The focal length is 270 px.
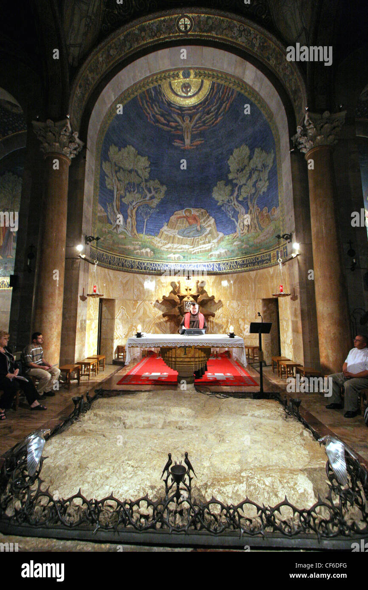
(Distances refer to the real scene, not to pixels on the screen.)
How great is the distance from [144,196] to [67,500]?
12.7 meters

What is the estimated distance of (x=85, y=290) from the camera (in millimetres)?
9305

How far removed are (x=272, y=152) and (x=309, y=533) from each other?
11.8 meters

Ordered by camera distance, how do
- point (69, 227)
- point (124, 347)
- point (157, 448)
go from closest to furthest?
point (157, 448)
point (69, 227)
point (124, 347)

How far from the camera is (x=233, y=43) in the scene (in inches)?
377

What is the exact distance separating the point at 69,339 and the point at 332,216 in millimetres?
8550

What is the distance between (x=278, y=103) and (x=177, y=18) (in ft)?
15.1

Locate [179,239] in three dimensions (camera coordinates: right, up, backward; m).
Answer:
(-0.25, 2.87, -13.87)

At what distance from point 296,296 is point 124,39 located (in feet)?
35.1

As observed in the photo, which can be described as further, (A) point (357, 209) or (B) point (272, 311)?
(B) point (272, 311)

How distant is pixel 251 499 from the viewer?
2701 mm

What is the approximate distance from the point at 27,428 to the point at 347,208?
975cm

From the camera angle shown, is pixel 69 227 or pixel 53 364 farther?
pixel 69 227

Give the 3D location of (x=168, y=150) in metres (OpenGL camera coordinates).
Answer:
(-0.75, 7.17, -13.27)

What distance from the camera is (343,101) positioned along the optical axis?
8.44 m

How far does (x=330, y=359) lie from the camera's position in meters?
6.81

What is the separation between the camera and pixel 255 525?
2422 millimetres

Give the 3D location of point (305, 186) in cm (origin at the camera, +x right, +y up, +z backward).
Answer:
(399, 357, -880)

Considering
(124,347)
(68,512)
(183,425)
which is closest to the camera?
(68,512)

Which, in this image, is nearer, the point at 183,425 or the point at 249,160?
the point at 183,425

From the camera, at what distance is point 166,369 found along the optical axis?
957 cm

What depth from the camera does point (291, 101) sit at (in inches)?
356
